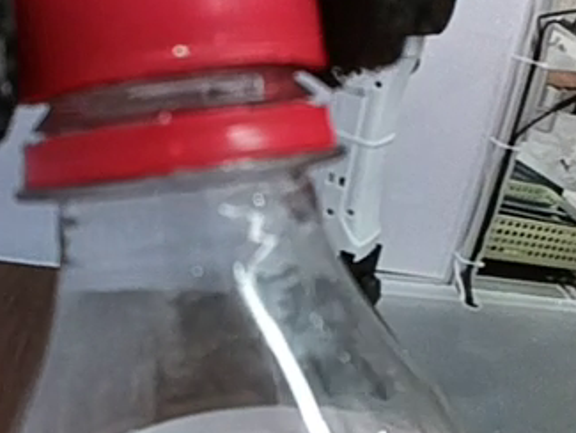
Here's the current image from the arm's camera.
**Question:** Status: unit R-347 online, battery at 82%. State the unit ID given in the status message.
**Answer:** R-347

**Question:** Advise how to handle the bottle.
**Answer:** Grip gently and keep it upright

**Question:** how far away is the red cap at <169, 2> from the camera in this shot
Roughly is fine. Say it as you would aloud.
**Answer:** Fifty-three millimetres.

**Question:** closest to cam between the surface at <479, 6> and the surface at <11, 313>?
**Answer:** The surface at <11, 313>.

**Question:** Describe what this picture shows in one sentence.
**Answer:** A close-up of the top of a clear plastic bottle with a red cap between dark gripper fingers, with a white power strip and a cluttered shelf in the background.

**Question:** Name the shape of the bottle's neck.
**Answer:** Round, widening downward

